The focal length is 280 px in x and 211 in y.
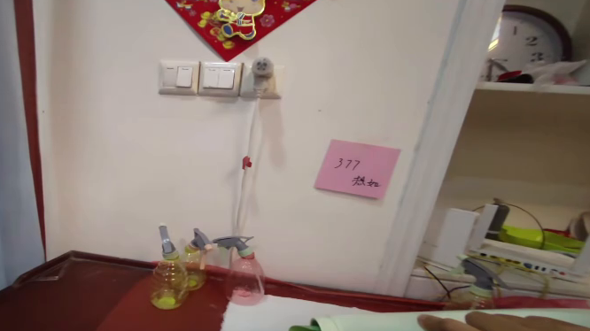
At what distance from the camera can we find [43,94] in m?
0.54

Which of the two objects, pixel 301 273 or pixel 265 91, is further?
pixel 301 273

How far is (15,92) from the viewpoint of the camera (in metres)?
0.43

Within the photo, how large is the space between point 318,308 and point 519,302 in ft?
1.50

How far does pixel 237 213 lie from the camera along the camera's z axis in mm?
606

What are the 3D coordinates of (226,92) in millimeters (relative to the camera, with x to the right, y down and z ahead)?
(-141, -196, 571)

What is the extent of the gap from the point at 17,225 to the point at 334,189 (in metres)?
0.67

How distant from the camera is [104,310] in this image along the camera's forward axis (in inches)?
16.97

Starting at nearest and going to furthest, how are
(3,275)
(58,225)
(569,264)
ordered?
1. (3,275)
2. (58,225)
3. (569,264)

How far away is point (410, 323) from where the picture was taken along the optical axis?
10.53 inches

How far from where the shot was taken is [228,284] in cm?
54.6

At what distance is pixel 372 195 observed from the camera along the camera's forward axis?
63.9cm

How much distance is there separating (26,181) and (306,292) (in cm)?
68.3

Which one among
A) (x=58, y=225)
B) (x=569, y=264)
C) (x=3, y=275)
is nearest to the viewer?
(x=3, y=275)

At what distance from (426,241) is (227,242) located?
19.21 inches

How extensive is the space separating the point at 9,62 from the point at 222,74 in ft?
1.25

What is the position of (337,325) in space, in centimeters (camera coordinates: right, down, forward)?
(4.4, 22.1, 29.0)

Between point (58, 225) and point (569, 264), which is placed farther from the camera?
point (569, 264)

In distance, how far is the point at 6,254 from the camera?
426mm

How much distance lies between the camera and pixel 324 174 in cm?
62.0

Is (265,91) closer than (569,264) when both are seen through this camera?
Yes

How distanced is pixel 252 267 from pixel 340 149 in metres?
0.37

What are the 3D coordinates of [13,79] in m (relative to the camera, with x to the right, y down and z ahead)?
(-0.503, -0.210, 0.422)
